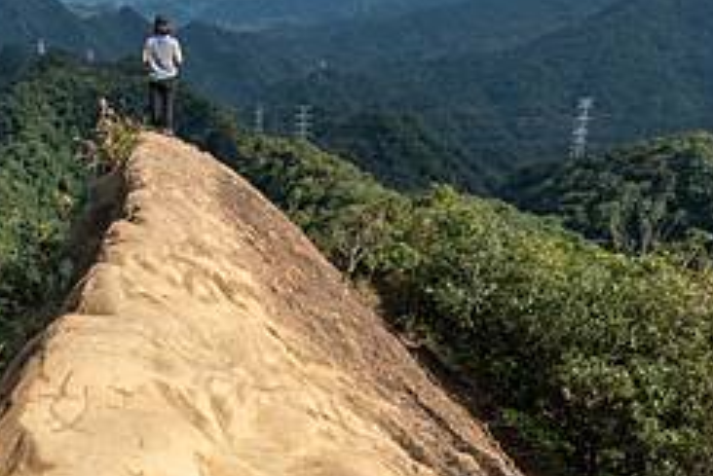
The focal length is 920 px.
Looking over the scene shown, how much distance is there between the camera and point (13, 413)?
13.3 feet

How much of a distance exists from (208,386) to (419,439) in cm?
332

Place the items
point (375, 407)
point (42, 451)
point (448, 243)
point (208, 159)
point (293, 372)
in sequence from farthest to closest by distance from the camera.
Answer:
point (448, 243) > point (208, 159) > point (375, 407) > point (293, 372) > point (42, 451)

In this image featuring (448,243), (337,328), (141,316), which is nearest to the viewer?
(141,316)

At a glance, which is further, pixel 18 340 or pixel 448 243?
pixel 448 243

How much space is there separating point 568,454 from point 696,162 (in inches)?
2923

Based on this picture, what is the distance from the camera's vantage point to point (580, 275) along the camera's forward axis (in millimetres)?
17547

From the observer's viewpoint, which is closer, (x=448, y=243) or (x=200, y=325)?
(x=200, y=325)

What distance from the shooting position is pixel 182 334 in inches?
234

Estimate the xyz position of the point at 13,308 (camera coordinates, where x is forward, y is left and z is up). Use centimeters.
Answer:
(1111, 434, -89)

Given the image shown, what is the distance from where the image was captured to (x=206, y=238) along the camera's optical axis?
9.11 m

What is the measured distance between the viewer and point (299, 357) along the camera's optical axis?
7.68 meters

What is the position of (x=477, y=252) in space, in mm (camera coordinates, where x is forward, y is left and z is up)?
(19326, -2308, -338)

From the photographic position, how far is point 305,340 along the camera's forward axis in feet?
28.6

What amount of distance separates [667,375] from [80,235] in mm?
8854

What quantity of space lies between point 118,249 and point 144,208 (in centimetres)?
161

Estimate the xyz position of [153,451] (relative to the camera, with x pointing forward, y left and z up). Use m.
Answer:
(4.21, 0.95, -1.01)

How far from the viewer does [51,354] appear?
458 centimetres

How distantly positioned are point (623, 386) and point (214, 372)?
10330mm

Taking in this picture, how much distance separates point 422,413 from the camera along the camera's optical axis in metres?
9.75

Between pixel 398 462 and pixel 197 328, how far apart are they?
1730 mm

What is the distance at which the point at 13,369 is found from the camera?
4.75 meters
